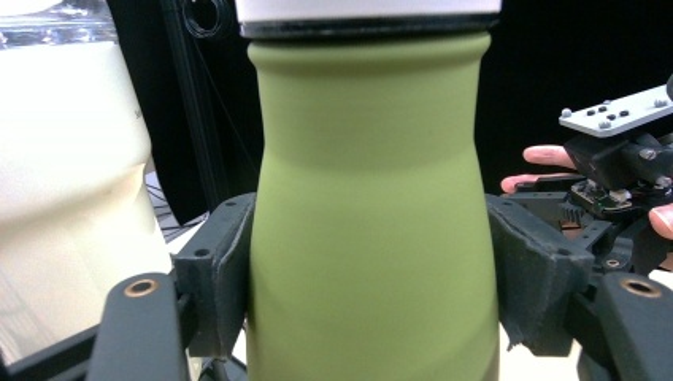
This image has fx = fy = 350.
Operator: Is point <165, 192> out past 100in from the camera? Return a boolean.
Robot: False
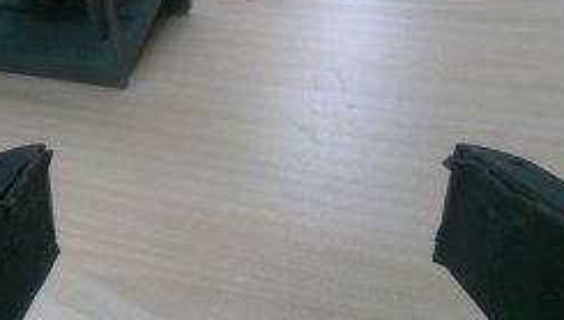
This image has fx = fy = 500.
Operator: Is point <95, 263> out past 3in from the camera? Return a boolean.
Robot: True
